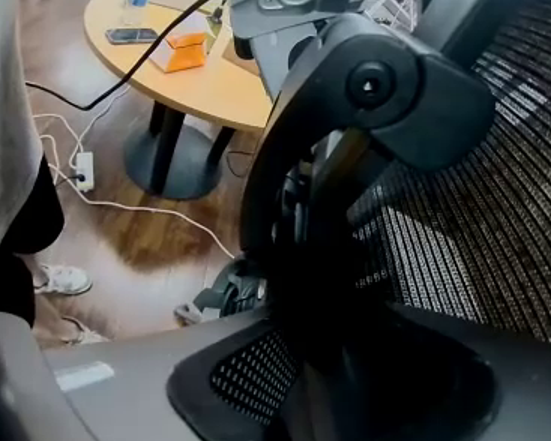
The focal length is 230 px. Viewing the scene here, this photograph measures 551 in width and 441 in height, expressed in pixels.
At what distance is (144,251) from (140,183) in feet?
1.084

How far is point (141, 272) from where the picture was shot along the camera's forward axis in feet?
3.044

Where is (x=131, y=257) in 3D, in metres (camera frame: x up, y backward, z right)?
(-0.162, -0.931, -0.613)

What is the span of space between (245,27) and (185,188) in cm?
113.6

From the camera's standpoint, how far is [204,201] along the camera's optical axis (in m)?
1.222

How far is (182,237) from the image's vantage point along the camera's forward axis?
1.079 meters

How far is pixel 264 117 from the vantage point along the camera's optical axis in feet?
2.020

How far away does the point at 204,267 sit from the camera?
106.8 cm

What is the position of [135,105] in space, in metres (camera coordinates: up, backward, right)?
(0.655, -1.224, -0.877)

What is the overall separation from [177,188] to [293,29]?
1.144m

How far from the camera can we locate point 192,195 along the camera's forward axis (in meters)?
1.181

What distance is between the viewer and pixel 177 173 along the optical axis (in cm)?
119.1

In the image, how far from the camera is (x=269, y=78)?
0.149 m

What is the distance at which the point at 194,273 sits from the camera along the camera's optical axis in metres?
1.034

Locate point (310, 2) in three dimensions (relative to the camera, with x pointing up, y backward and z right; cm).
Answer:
(15.4, -11.8, 1.5)
